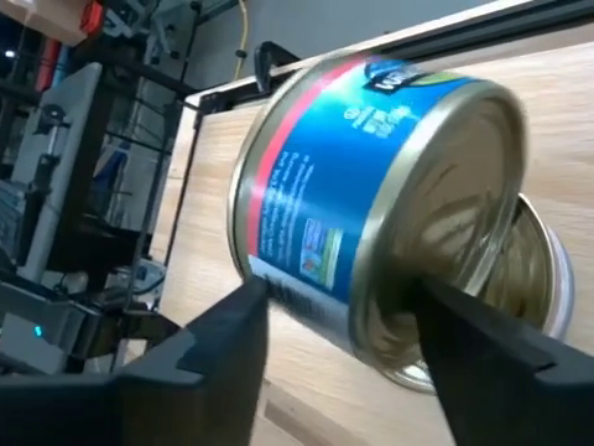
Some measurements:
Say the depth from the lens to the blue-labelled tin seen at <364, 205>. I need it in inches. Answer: Close to 3.4 in.
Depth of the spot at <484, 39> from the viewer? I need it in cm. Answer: 36.6 cm or so.
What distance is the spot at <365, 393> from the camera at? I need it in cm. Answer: Looks like 21.2 cm.
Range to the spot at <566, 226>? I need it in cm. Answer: That's 16.0 cm.
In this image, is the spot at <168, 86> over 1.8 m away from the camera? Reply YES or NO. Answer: YES.
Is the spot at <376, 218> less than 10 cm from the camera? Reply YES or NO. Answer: YES.
